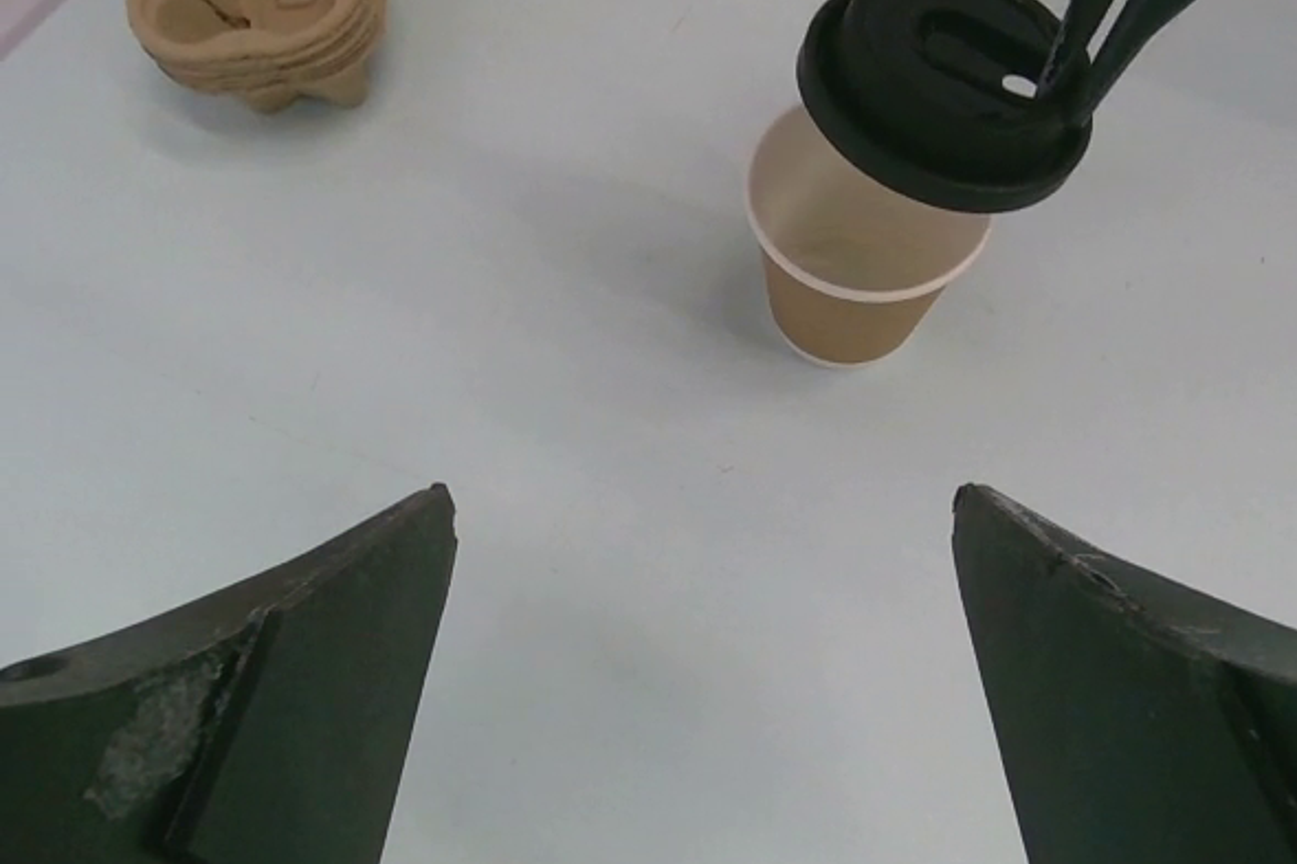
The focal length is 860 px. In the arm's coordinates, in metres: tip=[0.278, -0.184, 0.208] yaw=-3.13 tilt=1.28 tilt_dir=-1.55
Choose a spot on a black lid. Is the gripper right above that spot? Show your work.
Black lid: at (911, 53)
Going straight down, the gripper lands at: (732, 657)
Gap right in the image ≈ 0.057 m
Gap up in the image ≈ 0.142 m
Image right, in the arm's axes = (cos(yaw), sin(yaw)) = (cos(-3.13), sin(-3.13)) = (-1.000, -0.012)
Image up, in the arm's axes = (-sin(yaw), cos(yaw)) = (0.012, -1.000)
Move = gap right * image right + gap up * image up = 0.057 * (-1.000, -0.012) + 0.142 * (0.012, -1.000) = (-0.055, -0.143) m
Target = tip + move = (0.278, -0.184) + (-0.055, -0.143) = (0.223, -0.327) m
Distance to move = sqrt((-0.055)^2 + (-0.143)^2) = 0.153 m
Lined up (within 0.02 m)? 0.153 >= 0.02, so no
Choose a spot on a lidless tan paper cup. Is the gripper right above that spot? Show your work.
Lidless tan paper cup: at (858, 256)
Going straight down, the gripper lands at: (732, 657)
Gap right in the image ≈ 0.060 m
Gap up in the image ≈ 0.171 m
Image right, in the arm's axes = (cos(yaw), sin(yaw)) = (cos(-3.13), sin(-3.13)) = (-1.000, -0.012)
Image up, in the arm's axes = (-sin(yaw), cos(yaw)) = (0.012, -1.000)
Move = gap right * image right + gap up * image up = 0.060 * (-1.000, -0.012) + 0.171 * (0.012, -1.000) = (-0.058, -0.172) m
Target = tip + move = (0.278, -0.184) + (-0.058, -0.172) = (0.220, -0.356) m
Distance to move = sqrt((-0.058)^2 + (-0.172)^2) = 0.182 m
Lined up (within 0.02 m)? 0.182 >= 0.02, so no
